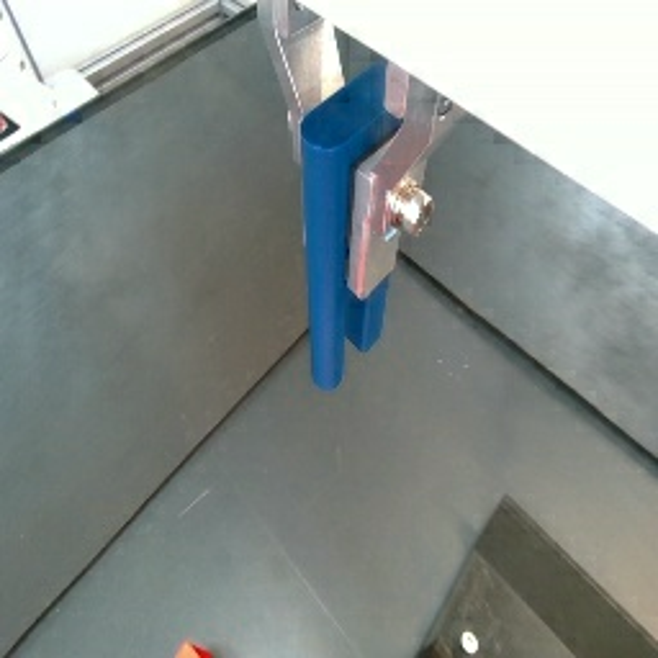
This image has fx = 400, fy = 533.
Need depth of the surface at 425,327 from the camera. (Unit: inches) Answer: 16.0 inches
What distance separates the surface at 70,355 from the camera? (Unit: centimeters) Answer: 29.6 centimeters
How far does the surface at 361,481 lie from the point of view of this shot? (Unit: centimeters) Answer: 33.8 centimeters
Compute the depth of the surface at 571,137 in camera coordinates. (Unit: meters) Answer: 0.066 meters
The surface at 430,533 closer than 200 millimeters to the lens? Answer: No
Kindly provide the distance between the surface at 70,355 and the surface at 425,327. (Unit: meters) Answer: 0.311 meters
